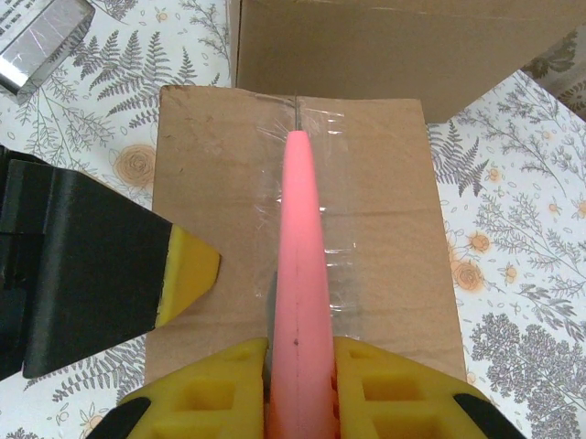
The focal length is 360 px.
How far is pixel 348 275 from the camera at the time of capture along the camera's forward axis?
16.4 centimetres

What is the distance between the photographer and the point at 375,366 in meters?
0.074

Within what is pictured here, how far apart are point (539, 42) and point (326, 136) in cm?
18.8

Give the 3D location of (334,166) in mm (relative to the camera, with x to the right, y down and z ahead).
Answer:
(19, -25, 174)

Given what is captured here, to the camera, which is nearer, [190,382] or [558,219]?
[190,382]

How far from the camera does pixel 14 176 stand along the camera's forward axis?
93 millimetres

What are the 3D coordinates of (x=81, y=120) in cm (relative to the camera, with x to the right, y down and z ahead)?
(-19.3, -8.9, 31.8)

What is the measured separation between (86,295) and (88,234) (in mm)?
18

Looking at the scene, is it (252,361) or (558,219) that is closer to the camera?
(252,361)

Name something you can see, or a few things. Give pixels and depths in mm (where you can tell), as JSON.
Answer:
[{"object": "box", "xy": [389, 283], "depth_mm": 165}, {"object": "small clear-wrapped block", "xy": [41, 37]}, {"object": "tape", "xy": [343, 247], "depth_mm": 166}, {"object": "pink cutter", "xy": [300, 229], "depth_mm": 90}]

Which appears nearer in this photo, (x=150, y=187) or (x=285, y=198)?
(x=285, y=198)

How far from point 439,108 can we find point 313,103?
0.703 ft

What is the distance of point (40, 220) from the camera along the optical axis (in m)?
0.098

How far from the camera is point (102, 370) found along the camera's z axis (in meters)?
0.278

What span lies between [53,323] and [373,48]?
245mm

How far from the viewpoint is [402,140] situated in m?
0.182

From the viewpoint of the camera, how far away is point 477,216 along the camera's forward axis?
376 mm

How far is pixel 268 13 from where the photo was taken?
8.57 inches
